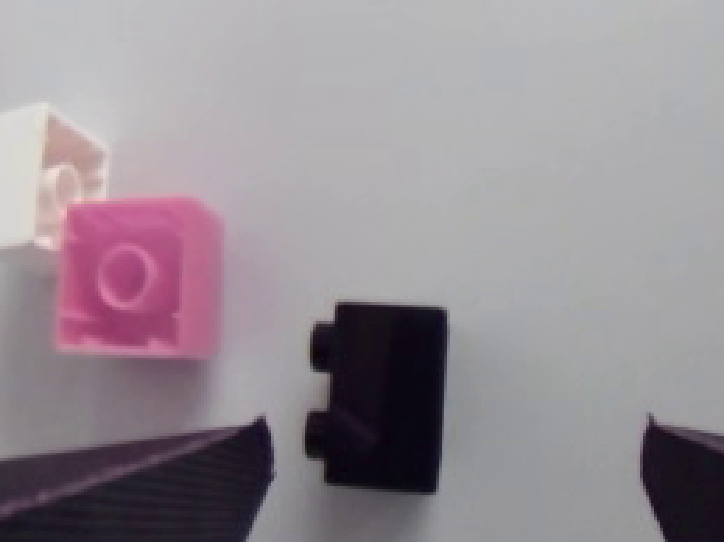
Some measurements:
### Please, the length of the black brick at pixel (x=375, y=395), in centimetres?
About 3.1cm

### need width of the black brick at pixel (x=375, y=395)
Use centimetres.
About 1.9cm

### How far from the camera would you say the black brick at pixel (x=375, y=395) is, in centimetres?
About 10.4cm

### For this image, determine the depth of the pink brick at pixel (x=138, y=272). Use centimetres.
About 11.9cm

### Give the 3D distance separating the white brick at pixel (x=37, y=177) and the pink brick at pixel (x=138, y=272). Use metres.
About 0.031m

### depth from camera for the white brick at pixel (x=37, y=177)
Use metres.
About 0.110m

